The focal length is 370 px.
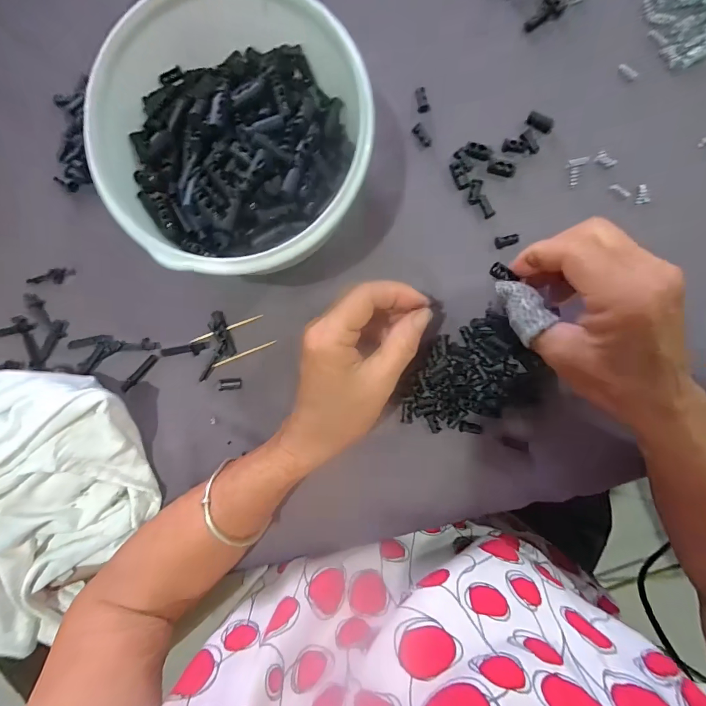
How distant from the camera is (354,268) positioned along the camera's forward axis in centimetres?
28.3

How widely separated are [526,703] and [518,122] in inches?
13.58

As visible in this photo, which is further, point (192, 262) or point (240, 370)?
point (240, 370)

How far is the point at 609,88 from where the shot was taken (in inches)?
10.90

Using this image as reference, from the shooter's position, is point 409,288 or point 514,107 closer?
point 409,288

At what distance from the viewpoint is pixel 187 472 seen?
28.7 cm

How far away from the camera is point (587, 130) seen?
279 millimetres

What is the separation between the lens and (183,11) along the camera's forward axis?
24.4 cm

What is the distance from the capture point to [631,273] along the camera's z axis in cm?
18.9

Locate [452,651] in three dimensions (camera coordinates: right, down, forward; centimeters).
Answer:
(5.2, 16.2, 20.1)

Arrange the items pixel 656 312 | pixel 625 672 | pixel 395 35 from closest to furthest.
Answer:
pixel 656 312, pixel 625 672, pixel 395 35

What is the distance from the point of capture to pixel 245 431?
0.28 meters

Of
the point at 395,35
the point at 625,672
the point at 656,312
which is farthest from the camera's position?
the point at 395,35

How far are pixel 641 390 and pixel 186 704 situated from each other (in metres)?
0.29

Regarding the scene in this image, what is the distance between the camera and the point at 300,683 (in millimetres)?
194

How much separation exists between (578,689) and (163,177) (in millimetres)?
369

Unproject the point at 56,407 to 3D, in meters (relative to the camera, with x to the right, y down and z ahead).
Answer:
(-0.201, 0.037, 0.234)

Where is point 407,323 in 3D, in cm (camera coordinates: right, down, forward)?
(3.2, -1.8, 22.8)

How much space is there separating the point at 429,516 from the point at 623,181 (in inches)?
11.20

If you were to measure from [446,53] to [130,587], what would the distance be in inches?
16.96

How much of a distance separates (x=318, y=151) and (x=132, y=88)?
125mm

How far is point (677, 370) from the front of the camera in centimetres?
19.7

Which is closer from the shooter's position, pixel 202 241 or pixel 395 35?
pixel 202 241
